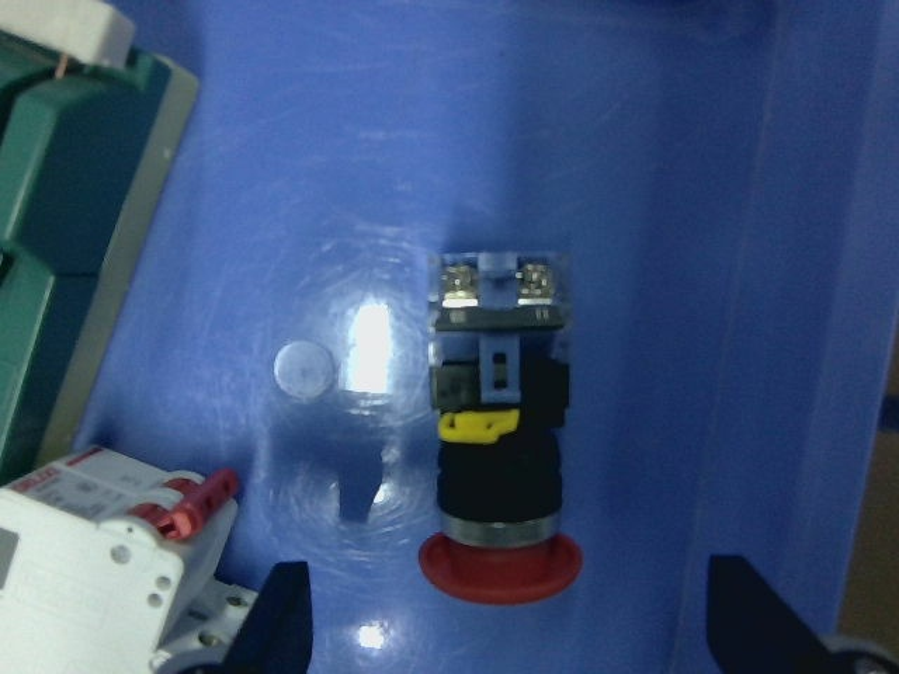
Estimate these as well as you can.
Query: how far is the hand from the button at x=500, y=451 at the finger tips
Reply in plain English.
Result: Distance from the claw tips to the button at x=500, y=451 is estimated at 3.9 cm.
